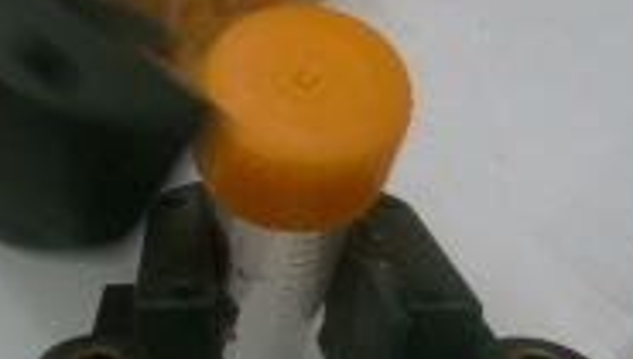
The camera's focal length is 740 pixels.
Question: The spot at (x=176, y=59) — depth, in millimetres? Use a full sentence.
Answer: The distance from the camera to the spot at (x=176, y=59) is 266 millimetres.

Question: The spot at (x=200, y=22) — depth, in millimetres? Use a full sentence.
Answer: The distance from the camera to the spot at (x=200, y=22) is 280 millimetres.

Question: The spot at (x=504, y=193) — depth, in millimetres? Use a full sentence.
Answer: The distance from the camera to the spot at (x=504, y=193) is 268 millimetres.

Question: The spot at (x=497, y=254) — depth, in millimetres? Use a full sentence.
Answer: The distance from the camera to the spot at (x=497, y=254) is 251 millimetres.

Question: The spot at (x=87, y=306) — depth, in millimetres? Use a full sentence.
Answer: The distance from the camera to the spot at (x=87, y=306) is 220 millimetres.

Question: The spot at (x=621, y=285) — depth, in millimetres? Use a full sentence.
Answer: The distance from the camera to the spot at (x=621, y=285) is 250 millimetres.

